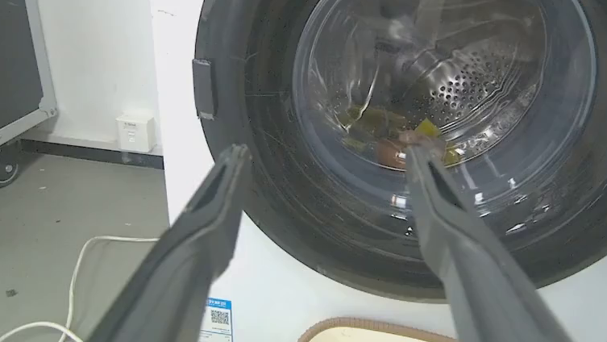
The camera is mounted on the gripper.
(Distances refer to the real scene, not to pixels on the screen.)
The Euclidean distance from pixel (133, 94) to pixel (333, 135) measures 82.8 cm.
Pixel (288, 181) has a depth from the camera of 45.7 cm.
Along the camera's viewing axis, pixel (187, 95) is 44.6 cm out.
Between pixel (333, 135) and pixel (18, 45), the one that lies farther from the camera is pixel (18, 45).
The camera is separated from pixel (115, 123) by 116.4 cm.
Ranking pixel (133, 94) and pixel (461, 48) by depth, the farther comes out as pixel (133, 94).
